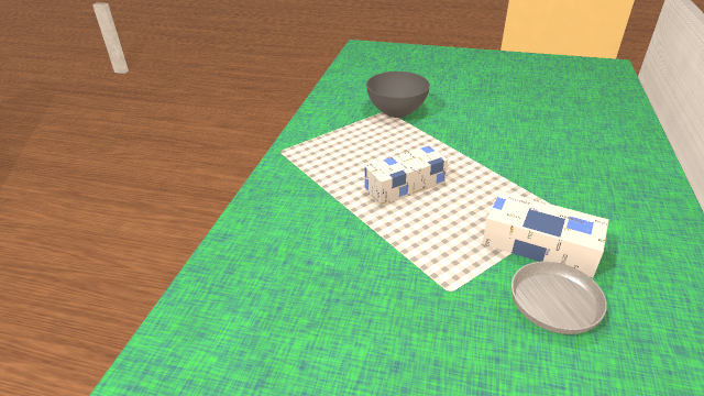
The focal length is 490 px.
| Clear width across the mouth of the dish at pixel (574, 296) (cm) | 11.2 centimeters |
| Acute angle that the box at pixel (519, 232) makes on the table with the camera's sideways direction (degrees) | 27° |
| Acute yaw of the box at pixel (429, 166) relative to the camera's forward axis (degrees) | 63° |
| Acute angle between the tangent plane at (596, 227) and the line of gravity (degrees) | 90° |
